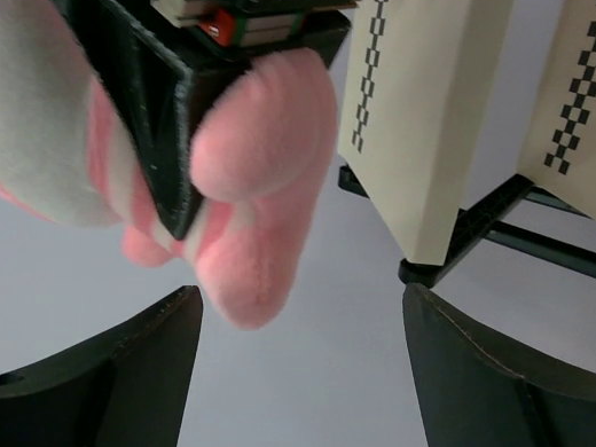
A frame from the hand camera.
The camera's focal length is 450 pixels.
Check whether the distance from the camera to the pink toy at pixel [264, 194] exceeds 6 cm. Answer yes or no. yes
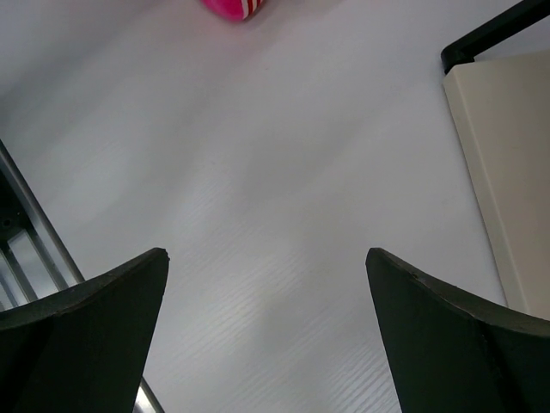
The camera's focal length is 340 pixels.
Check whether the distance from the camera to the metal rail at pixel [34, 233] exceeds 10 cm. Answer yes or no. yes
